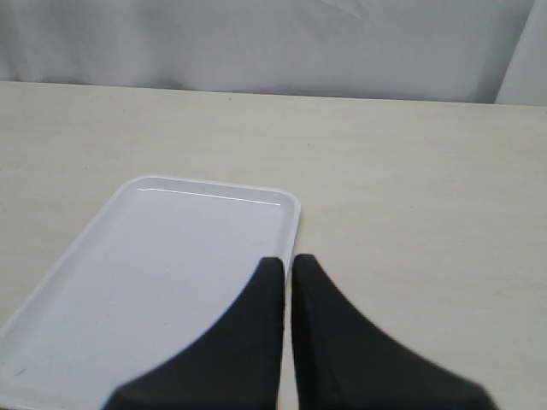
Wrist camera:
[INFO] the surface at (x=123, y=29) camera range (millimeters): 640
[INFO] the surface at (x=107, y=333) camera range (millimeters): 310
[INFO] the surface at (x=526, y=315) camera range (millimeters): 334
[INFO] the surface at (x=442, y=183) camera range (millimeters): 474
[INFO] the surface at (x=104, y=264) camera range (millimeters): 368
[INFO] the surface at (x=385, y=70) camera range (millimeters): 640
